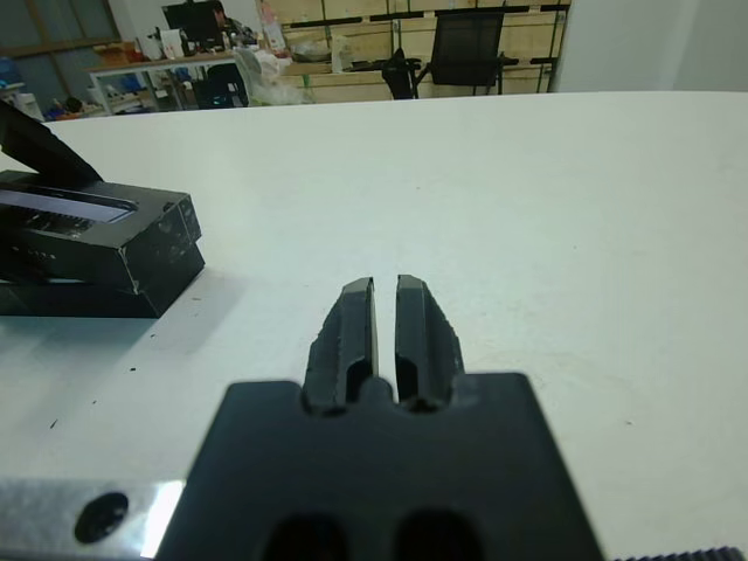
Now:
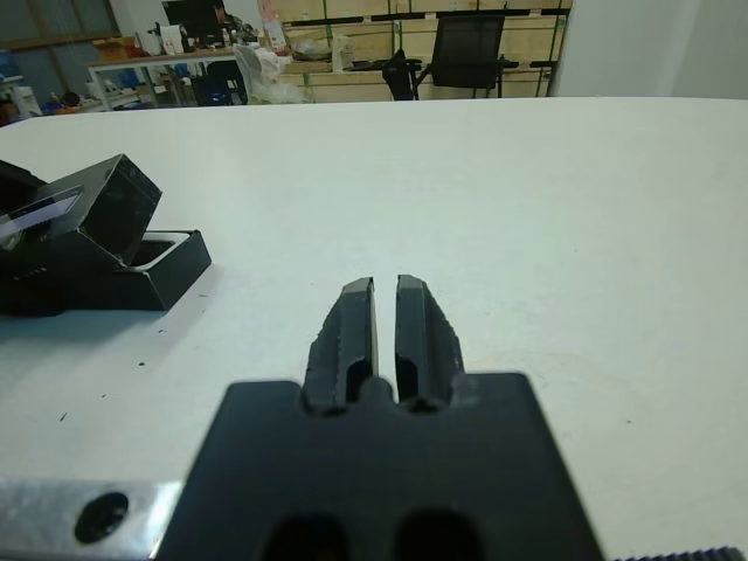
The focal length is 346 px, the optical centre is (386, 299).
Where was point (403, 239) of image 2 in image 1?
[400, 238]
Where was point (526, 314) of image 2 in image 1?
[524, 314]
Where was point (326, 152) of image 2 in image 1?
[324, 153]
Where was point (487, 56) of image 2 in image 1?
[487, 54]
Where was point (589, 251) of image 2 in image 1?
[589, 248]
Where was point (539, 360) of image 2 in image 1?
[536, 360]
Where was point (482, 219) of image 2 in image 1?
[479, 217]
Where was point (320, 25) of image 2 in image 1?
[319, 26]
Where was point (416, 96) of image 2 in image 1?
[416, 95]
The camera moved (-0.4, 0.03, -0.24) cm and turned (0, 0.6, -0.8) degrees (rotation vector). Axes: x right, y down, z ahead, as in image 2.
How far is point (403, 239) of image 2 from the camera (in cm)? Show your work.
In image 1: (400, 238)
Lens distortion: small
Corrected for the turn = (400, 238) rotated by (0, -0.6, 0.8) degrees = (397, 238)
Parallax in x = 397 - 403 = -6 px, too small to triangulate
Estimated depth: about 22.6 cm
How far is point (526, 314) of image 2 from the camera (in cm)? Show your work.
In image 1: (524, 314)
Lens distortion: small
Corrected for the turn = (524, 314) rotated by (0, -0.6, 0.8) degrees = (520, 316)
Parallax in x = 520 - 526 = -6 px, too small to triangulate
Estimated depth: about 16.4 cm
